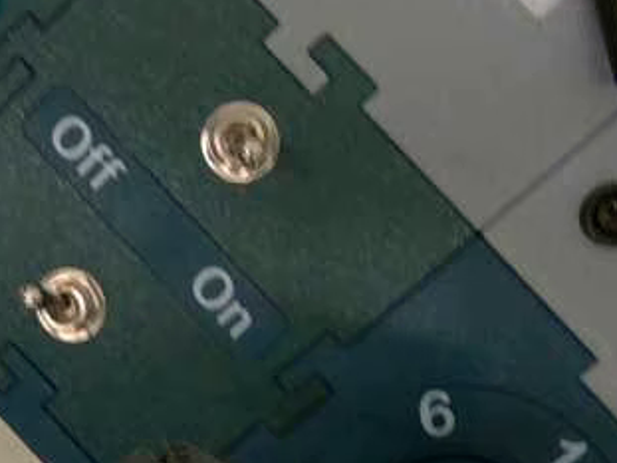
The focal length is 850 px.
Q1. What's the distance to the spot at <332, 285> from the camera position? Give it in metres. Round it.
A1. 0.19 m

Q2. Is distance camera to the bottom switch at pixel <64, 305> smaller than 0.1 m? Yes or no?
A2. no

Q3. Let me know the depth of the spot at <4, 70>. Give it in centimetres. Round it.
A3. 19 cm

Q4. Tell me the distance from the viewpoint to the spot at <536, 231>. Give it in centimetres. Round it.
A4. 20 cm

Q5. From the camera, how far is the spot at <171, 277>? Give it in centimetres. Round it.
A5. 19 cm

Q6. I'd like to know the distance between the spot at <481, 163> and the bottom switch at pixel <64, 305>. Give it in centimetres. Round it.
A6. 10 cm

